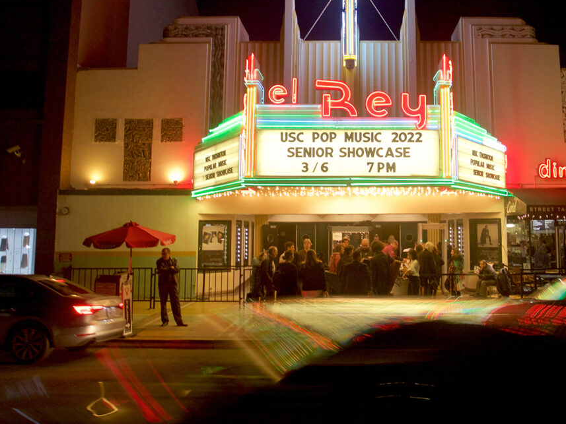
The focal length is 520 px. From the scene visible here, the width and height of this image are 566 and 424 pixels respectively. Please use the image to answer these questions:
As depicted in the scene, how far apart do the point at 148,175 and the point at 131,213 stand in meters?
1.27

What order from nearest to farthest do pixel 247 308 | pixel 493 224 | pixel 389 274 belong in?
pixel 247 308, pixel 389 274, pixel 493 224

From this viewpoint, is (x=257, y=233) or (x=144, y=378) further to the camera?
(x=257, y=233)

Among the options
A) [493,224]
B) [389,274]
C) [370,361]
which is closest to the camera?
[370,361]

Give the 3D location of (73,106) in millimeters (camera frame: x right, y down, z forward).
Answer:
(-6540, -3361, 17341)

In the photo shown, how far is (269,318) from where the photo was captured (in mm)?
5648

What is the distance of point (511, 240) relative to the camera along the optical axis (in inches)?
632

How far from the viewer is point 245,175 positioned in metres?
13.0

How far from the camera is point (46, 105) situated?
55.6 ft

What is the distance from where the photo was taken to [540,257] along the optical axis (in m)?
16.0

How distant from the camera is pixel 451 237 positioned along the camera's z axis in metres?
17.1

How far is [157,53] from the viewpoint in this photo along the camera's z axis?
17194mm

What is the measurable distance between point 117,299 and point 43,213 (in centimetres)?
751

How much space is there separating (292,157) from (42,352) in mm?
6625

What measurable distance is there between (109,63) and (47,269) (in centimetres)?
706

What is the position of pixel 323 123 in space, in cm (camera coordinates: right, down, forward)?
(101, -217, 1274)

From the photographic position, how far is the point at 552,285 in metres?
8.55

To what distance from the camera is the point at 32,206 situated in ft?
55.9

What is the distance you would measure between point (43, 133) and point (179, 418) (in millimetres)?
13494

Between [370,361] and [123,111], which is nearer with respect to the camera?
[370,361]

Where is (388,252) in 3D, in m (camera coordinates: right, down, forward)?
(3.14, 1.22, 15.31)

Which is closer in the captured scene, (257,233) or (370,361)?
(370,361)

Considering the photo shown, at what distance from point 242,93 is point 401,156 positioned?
656cm
